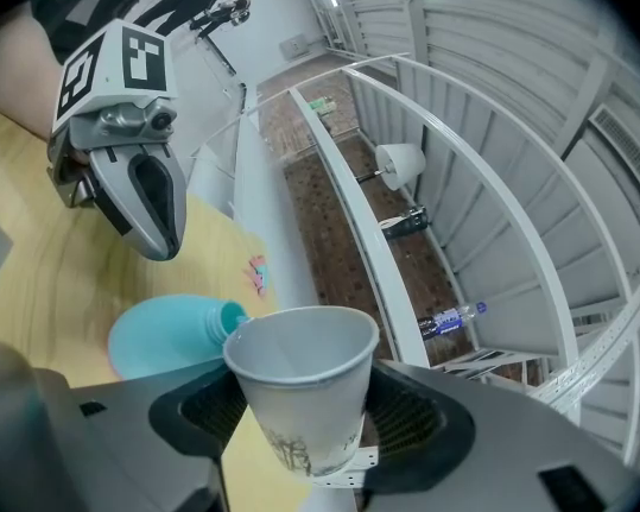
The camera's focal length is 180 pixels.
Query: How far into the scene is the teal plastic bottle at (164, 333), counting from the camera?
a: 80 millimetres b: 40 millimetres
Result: a
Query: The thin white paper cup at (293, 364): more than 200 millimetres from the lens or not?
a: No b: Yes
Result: a
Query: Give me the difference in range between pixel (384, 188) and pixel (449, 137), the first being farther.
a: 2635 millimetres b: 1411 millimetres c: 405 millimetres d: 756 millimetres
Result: d
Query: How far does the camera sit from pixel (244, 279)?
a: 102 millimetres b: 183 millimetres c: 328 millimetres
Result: c
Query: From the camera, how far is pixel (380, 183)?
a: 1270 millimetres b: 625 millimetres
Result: a
